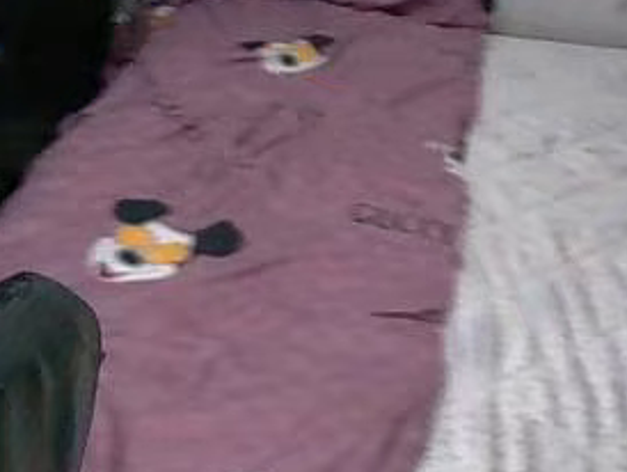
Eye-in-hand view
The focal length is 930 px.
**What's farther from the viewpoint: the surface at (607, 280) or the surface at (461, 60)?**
The surface at (461, 60) lies farther out.

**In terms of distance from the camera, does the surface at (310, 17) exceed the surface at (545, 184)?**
Yes

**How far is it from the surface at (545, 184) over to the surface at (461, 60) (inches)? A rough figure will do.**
Close to 11 inches.

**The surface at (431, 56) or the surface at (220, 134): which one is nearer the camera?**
The surface at (220, 134) sits closer.

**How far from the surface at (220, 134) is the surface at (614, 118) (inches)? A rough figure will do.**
About 20 inches, straight-line.

